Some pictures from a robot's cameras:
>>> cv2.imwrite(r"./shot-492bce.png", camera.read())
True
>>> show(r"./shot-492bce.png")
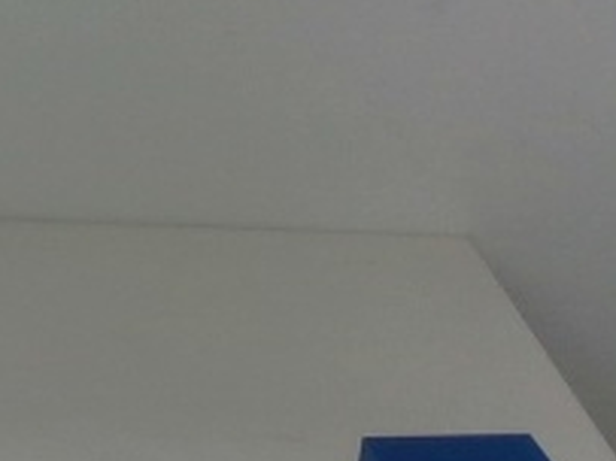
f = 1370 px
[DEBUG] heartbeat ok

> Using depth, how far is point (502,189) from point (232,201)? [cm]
13.1
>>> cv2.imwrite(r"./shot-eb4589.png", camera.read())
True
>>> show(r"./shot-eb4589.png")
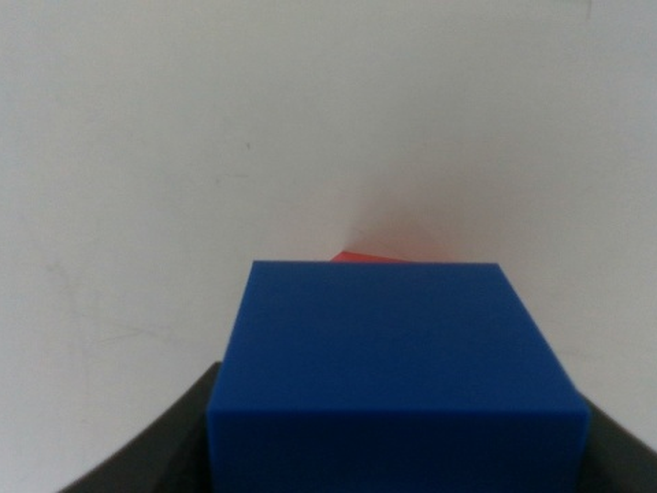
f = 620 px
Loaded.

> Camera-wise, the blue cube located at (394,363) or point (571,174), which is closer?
blue cube located at (394,363)
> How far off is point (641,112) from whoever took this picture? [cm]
23.0
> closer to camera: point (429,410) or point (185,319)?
point (429,410)
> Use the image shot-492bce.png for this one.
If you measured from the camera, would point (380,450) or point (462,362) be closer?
point (380,450)
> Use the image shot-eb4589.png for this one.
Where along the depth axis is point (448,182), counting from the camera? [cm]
23.7
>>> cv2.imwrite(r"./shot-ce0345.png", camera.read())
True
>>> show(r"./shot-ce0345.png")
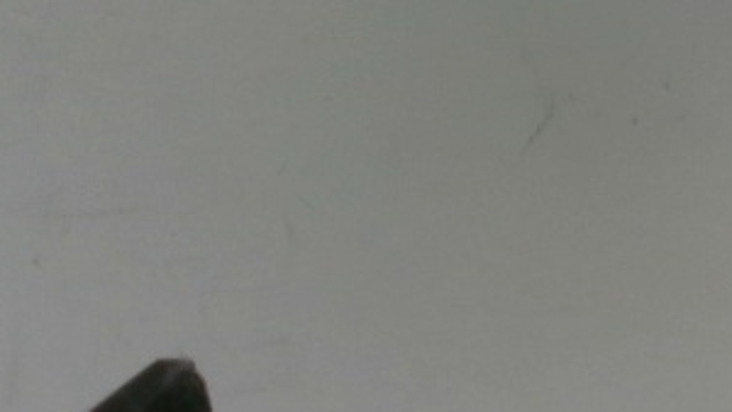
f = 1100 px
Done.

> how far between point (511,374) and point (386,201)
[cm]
6.1
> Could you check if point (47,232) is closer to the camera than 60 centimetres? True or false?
True.
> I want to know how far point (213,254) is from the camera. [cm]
32.0
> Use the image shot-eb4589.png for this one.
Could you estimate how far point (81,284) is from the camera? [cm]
24.9
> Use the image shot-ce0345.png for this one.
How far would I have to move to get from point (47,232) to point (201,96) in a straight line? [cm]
5.7
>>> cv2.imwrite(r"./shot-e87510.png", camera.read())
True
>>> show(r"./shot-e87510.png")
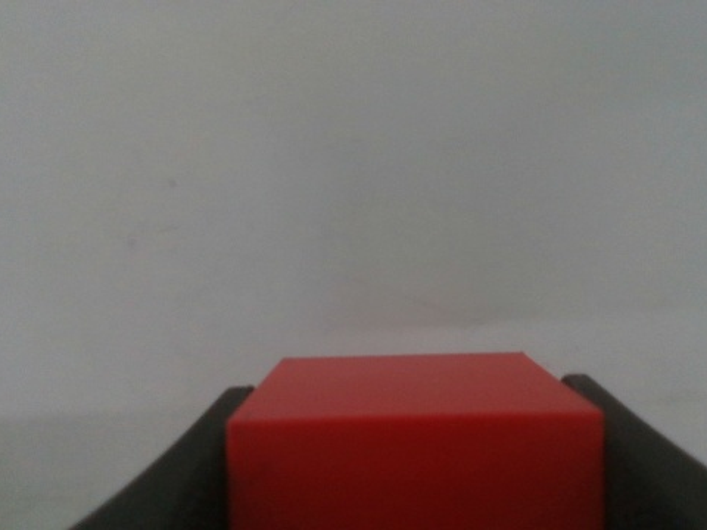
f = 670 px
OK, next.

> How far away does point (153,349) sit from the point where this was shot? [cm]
19.0
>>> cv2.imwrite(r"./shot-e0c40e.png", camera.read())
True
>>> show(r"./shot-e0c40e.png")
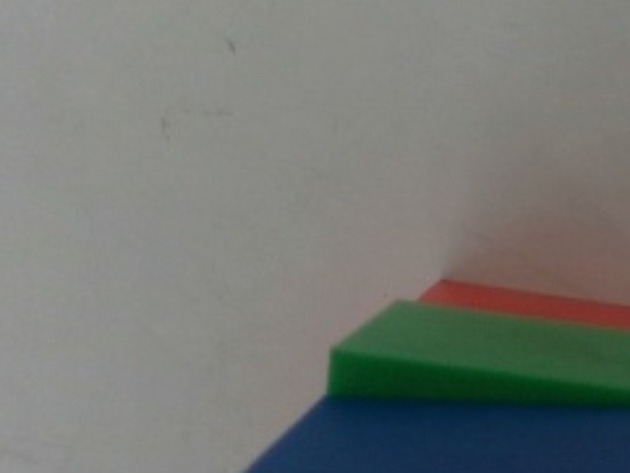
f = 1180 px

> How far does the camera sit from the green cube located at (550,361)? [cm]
16.2
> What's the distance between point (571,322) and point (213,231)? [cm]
7.4
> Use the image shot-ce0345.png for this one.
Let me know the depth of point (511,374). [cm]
31.4
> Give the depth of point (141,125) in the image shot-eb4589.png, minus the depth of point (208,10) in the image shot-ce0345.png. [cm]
-8.5
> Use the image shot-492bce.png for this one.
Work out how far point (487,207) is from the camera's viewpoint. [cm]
69.3
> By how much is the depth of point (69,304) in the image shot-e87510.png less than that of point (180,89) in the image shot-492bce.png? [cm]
45.4
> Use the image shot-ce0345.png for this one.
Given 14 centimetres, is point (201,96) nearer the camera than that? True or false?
False.
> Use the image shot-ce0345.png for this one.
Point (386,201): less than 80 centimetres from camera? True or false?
True.
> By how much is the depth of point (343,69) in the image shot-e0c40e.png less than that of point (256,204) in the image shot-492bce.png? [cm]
45.1
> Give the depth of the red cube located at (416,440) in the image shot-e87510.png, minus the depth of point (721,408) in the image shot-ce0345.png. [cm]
-20.6
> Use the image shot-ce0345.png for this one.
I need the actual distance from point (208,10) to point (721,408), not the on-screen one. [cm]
18.6
